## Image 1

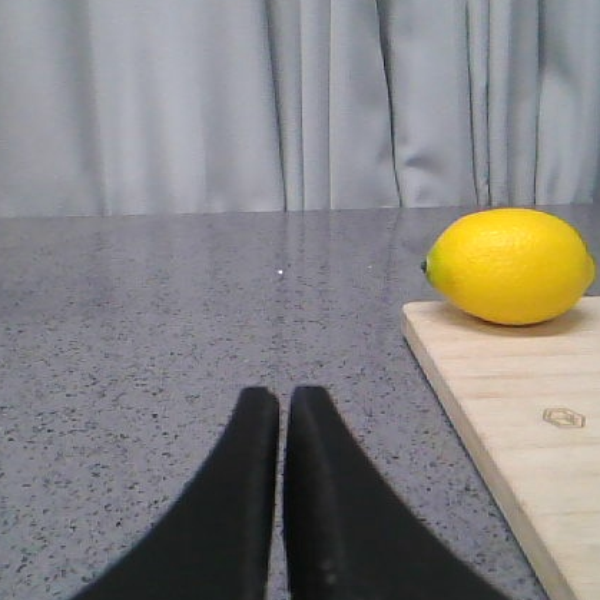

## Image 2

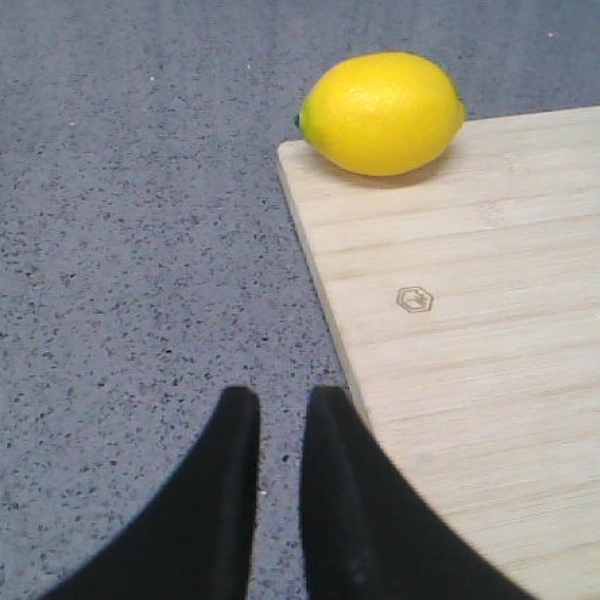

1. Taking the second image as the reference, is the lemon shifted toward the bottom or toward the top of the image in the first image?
toward the bottom
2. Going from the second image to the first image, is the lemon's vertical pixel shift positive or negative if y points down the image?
positive
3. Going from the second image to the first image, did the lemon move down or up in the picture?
down
